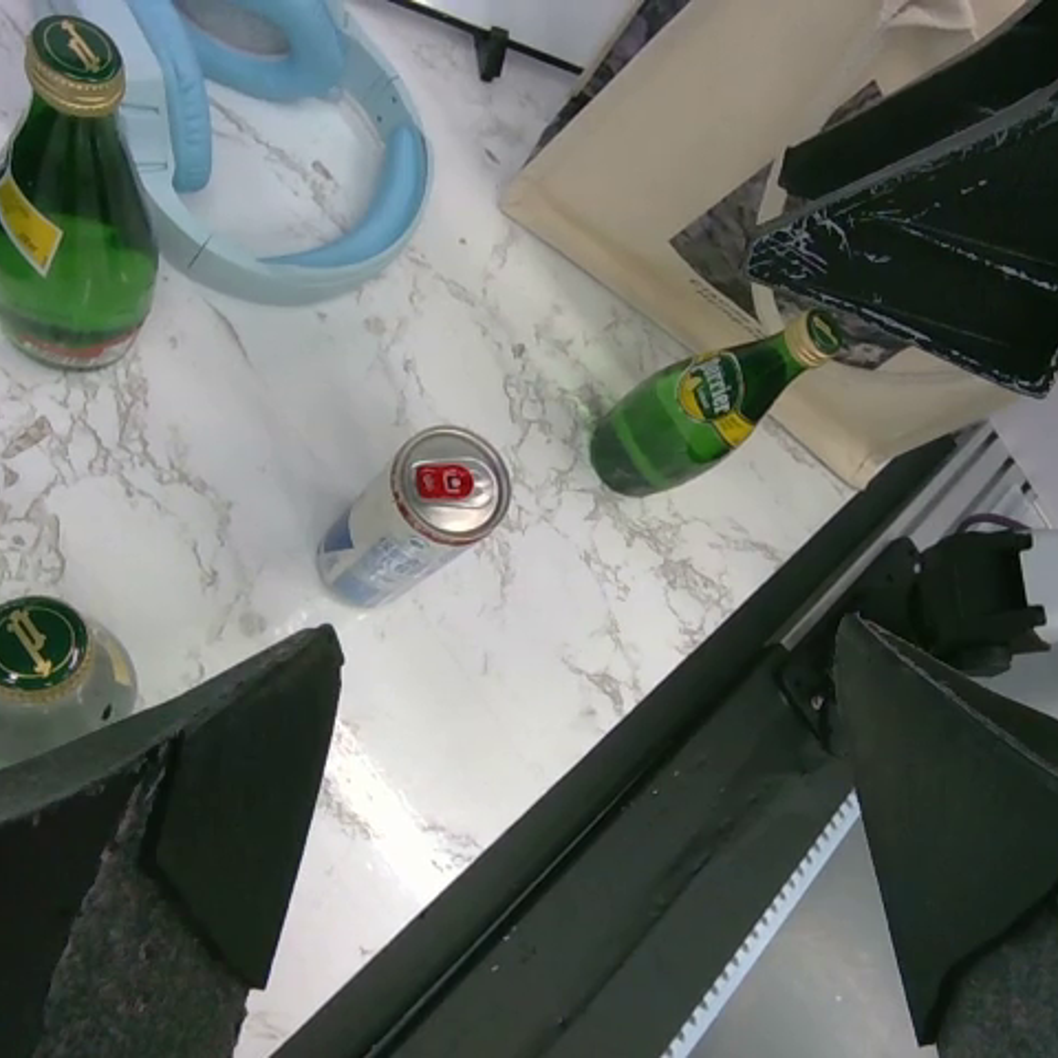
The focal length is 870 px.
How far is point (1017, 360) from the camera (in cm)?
20.7
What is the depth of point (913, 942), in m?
0.111
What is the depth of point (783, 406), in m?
0.661
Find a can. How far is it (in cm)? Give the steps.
Position in the image: (439, 497)
Opposite edges: (375, 481), (451, 558)
Size in the image = sqrt((451 - 375)^2 + (558 - 481)^2) = 108 px
True size: about 4.5 cm
Distance = focal length * true size / size in the image = 870 * 4.5 / 108 = 36.2 cm
